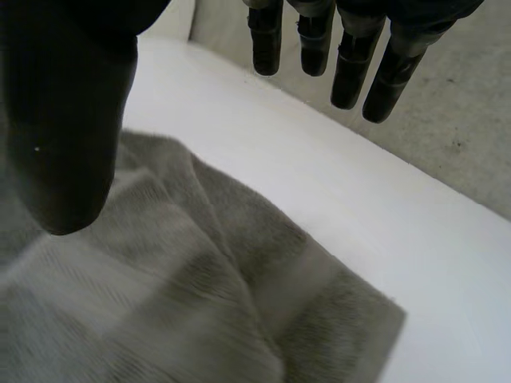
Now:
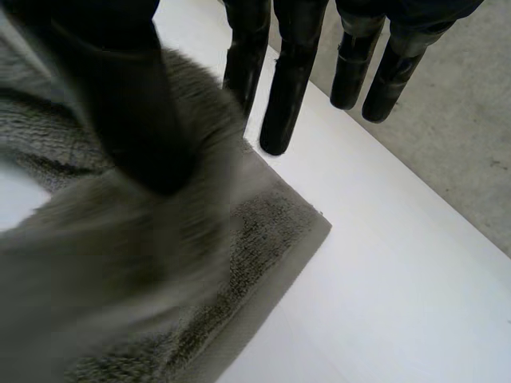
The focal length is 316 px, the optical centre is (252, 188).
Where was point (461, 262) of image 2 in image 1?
out of view
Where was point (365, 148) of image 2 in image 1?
[432, 197]
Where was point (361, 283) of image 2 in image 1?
[457, 363]
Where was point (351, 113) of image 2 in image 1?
[410, 160]
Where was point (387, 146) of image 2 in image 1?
[457, 188]
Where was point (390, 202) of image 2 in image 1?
[474, 255]
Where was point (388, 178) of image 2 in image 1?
[465, 226]
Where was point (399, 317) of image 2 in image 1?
out of view
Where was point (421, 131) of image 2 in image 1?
[494, 168]
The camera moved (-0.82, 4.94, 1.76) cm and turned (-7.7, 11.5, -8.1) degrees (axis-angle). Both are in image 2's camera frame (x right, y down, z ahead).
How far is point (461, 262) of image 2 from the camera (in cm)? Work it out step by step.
Same point in image 1: out of view, so can't triangulate
Estimated depth ≈ 50.0 cm
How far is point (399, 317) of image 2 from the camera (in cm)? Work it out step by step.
Same point in image 1: out of view, so can't triangulate
Estimated depth ≈ 37.0 cm
